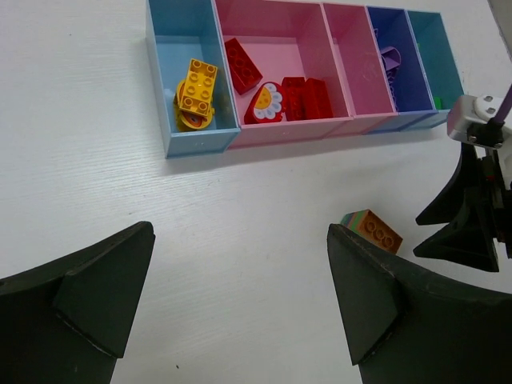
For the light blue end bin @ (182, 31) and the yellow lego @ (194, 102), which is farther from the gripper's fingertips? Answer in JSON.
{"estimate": "light blue end bin"}
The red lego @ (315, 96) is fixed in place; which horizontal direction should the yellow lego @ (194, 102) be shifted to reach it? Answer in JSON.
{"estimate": "right"}
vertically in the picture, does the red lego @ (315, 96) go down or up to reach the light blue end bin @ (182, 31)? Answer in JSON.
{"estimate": "up"}
